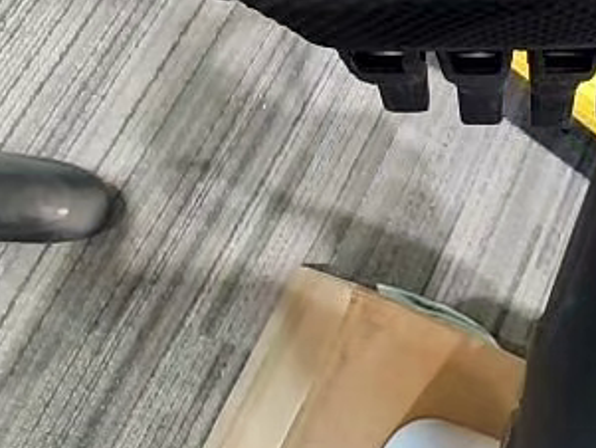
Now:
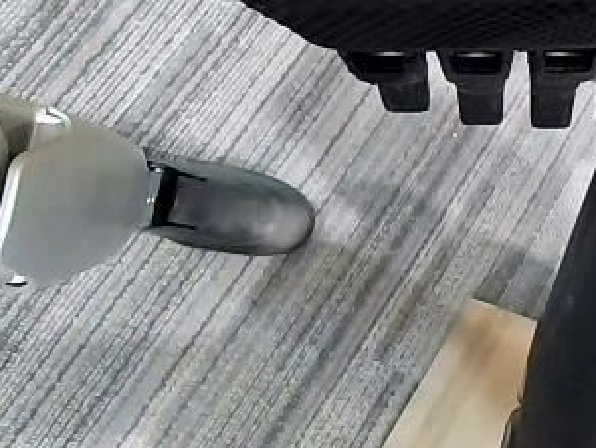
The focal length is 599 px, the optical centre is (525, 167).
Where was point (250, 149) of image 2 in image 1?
[33, 134]
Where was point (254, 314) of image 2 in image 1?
[59, 301]
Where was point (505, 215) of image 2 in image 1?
[328, 181]
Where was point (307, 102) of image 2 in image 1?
[93, 82]
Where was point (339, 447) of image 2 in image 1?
[171, 422]
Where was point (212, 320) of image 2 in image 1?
[13, 311]
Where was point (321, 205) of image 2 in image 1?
[122, 185]
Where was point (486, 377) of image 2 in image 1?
[305, 333]
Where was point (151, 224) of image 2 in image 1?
out of view
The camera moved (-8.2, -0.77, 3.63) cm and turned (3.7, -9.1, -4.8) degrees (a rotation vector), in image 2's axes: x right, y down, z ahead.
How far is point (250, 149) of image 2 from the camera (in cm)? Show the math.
In image 1: (33, 134)
Lens distortion: small
Corrected for the turn = (33, 134) rotated by (-3.7, 9.1, 4.8) degrees = (178, 141)
Disparity in x = 178 - 250 = -72 px
Pixels from centre = 178 - 525 = -347 px
Depth = (focal length · move right - pixels from centre · move ahead) / disparity = (599 · (-8.2) - (-347) · 3.63) / (-72) = (-4911.8 - (-1259.61)) / (-72) = -3652.19 / (-72) = 50.7 cm
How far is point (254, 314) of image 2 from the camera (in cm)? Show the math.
In image 1: (59, 301)
Lens distortion: small
Corrected for the turn = (59, 301) rotated by (-3.7, 9.1, 4.8) degrees = (181, 294)
Disparity in x = 181 - 254 = -73 px
Pixels from centre = 181 - 525 = -344 px
Depth = (focal length · move right - pixels from centre · move ahead) / disparity = (599 · (-8.2) - (-344) · 3.63) / (-73) = (-4911.8 - (-1248.72)) / (-73) = -3663.08 / (-73) = 50.2 cm
